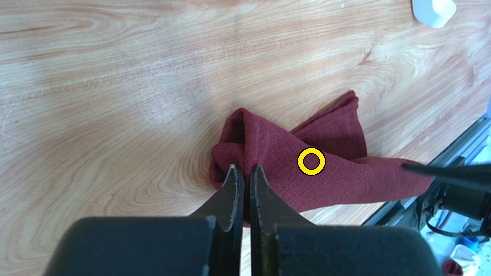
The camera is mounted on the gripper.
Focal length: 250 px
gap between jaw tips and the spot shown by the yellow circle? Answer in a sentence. The spot shown by the yellow circle is 2.1 inches away.
